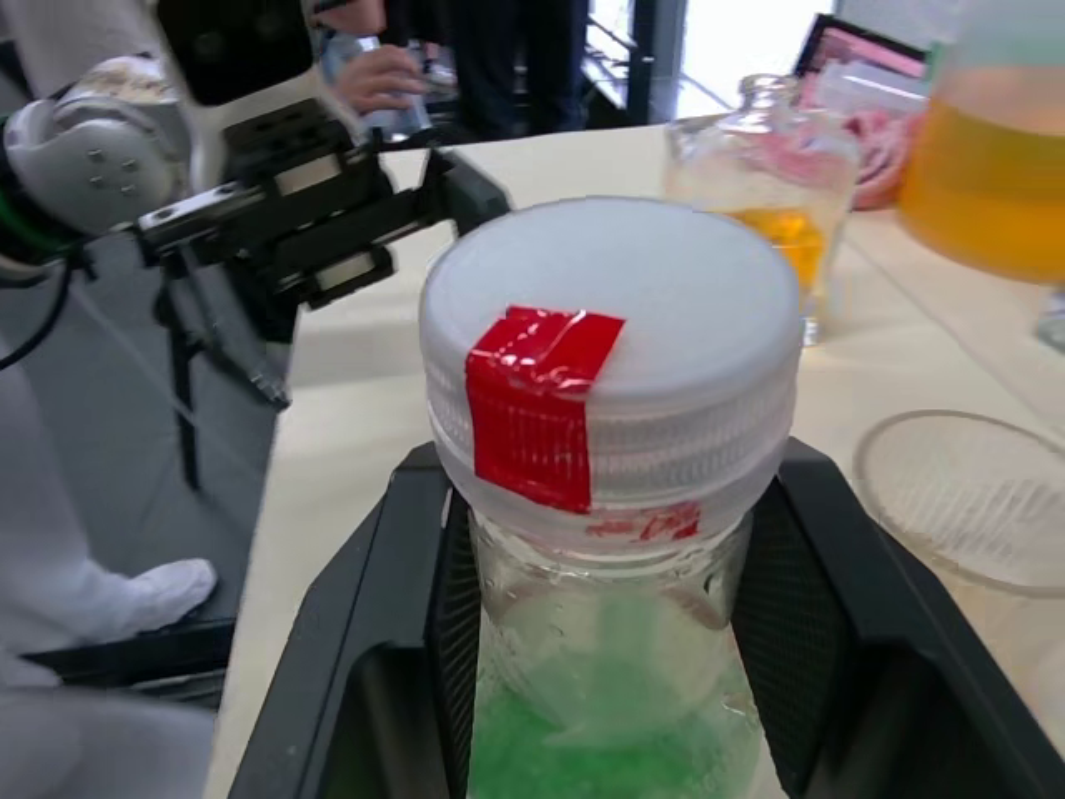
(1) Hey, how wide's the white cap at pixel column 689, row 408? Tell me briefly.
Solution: The true width of the white cap at pixel column 689, row 408 is 35 mm.
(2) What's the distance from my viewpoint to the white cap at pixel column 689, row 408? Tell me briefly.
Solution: The white cap at pixel column 689, row 408 appears at a camera distance of 54 mm.
